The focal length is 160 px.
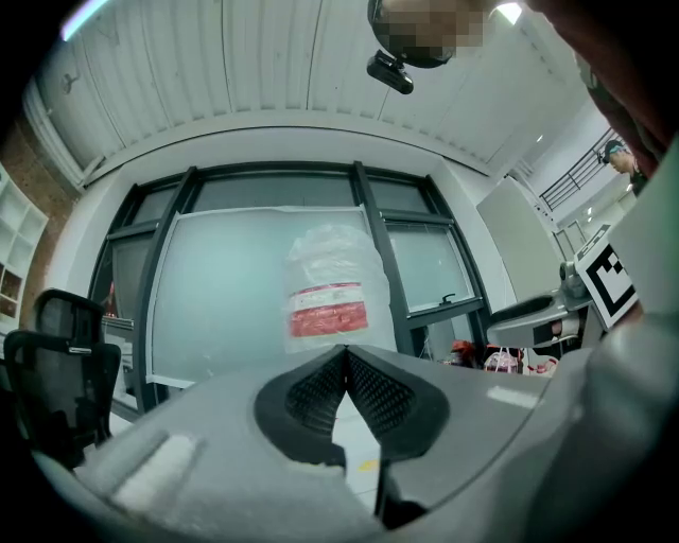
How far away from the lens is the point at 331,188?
57.88 inches

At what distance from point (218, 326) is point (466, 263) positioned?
1.974m

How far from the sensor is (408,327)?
920 millimetres

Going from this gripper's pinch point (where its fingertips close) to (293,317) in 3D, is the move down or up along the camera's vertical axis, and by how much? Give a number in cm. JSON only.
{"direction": "down", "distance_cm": 5.7}

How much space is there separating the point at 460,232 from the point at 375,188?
3.222ft

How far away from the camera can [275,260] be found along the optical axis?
0.996 metres

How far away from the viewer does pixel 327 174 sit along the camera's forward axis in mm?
1494

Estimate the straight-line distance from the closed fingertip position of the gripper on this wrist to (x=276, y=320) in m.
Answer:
0.882

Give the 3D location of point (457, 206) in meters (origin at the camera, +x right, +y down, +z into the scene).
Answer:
(1.170, -0.626, 1.345)

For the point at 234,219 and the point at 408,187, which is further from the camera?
the point at 408,187

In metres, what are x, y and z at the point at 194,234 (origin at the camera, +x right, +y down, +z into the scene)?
(-1.099, -0.249, 0.931)

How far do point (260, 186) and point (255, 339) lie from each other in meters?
1.330

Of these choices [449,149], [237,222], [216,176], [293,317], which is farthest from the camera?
[449,149]

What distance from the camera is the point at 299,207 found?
1195 mm

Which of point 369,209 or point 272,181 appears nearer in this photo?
point 369,209

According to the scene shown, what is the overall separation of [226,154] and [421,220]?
6.220 feet

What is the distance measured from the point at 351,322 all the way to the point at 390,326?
0.405 feet

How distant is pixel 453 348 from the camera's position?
128.7 centimetres

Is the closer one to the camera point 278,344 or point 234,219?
point 278,344

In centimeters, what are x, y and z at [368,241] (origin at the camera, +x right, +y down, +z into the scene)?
(7.0, -7.0, 40.9)

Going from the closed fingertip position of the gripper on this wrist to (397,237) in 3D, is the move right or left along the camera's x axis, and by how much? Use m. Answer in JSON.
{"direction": "right", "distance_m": 0.449}

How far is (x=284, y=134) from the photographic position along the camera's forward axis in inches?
42.95

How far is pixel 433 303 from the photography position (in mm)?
1088

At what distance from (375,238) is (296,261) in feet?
2.870

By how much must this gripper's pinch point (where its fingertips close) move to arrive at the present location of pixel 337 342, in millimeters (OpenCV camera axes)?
(-15, 87, 176)

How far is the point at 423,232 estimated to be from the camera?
1352 millimetres

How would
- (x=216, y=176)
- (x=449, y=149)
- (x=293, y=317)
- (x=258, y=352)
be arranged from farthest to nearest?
1. (x=449, y=149)
2. (x=216, y=176)
3. (x=258, y=352)
4. (x=293, y=317)
